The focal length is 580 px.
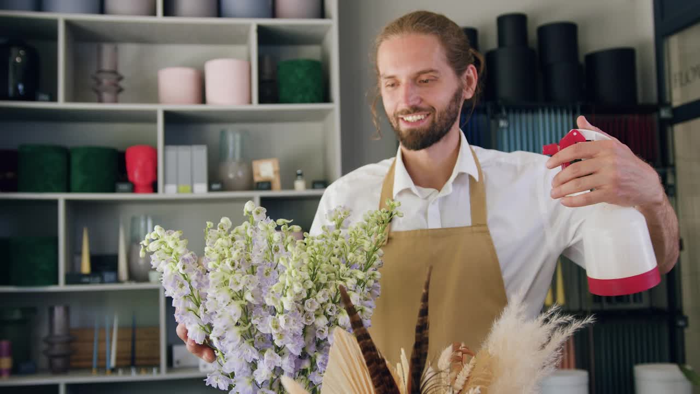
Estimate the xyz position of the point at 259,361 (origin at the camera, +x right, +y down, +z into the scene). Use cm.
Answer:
(-11, 20, 71)

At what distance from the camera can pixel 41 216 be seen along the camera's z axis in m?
2.97

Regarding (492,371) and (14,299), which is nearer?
(492,371)

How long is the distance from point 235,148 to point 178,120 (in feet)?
1.17

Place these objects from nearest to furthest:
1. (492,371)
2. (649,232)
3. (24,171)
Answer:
(492,371) < (649,232) < (24,171)

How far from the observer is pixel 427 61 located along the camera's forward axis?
4.43ft

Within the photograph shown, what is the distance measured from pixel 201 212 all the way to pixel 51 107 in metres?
0.87

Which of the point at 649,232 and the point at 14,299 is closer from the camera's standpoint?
the point at 649,232

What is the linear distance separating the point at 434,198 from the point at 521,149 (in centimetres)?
157

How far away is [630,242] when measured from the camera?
0.81 metres

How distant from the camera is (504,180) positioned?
1.48m

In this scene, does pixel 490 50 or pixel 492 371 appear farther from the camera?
pixel 490 50

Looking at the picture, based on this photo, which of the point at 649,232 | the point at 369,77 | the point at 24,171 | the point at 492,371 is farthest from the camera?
the point at 369,77

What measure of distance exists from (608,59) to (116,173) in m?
2.53

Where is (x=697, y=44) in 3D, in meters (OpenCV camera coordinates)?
(1.69, -0.74, 2.84)

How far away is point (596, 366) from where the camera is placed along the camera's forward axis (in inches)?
113

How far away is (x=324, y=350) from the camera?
2.40ft

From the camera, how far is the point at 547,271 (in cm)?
140

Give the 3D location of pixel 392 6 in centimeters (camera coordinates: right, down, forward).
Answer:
(24, -105, 322)

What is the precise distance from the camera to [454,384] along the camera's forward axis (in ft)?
1.91

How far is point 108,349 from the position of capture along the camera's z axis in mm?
2764

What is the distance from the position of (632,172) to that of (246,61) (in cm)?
245

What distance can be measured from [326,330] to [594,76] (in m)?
2.77
